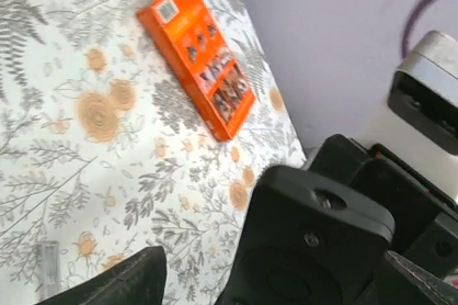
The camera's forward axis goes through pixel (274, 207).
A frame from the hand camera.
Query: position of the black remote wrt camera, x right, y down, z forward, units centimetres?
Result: (1.1, 0.9, 11.6)
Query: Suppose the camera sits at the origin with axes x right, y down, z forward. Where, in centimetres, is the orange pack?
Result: (-10.5, -20.4, 47.3)
